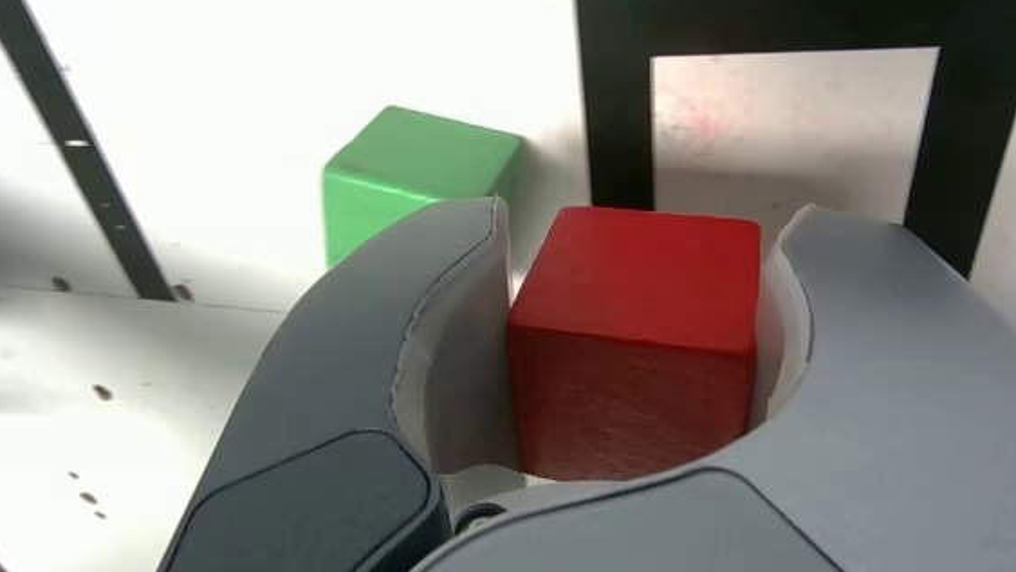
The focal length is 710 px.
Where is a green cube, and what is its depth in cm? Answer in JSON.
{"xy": [419, 174], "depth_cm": 17.1}
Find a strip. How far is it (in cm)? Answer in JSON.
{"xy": [47, 89], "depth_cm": 23.3}
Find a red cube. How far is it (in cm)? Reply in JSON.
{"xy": [639, 332], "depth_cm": 10.9}
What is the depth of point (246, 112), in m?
0.215
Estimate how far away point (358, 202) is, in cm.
17.1
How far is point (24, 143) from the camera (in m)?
0.252
